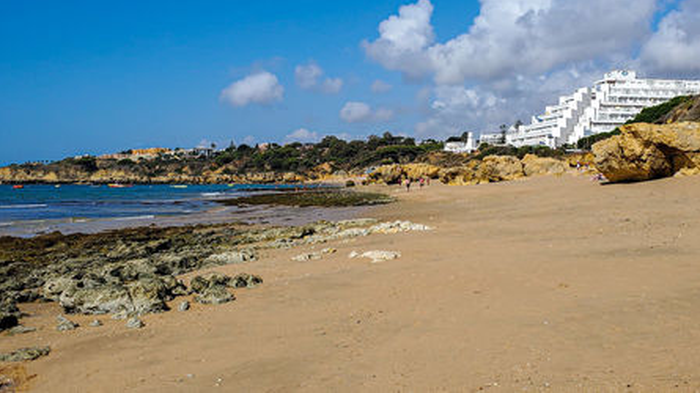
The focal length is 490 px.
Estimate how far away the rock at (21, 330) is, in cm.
637.7
